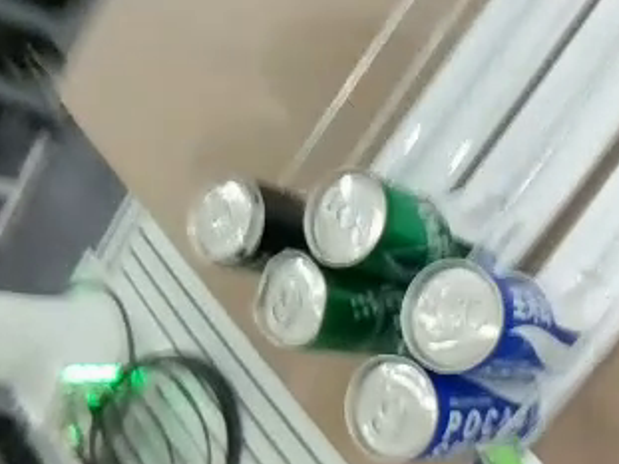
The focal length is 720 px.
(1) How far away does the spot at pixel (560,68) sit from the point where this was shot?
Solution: 45.4 cm
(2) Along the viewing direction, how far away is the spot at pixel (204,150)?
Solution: 67.6 cm
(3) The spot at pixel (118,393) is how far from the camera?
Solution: 87.8 cm
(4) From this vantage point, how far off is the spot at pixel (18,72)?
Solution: 258.7 cm
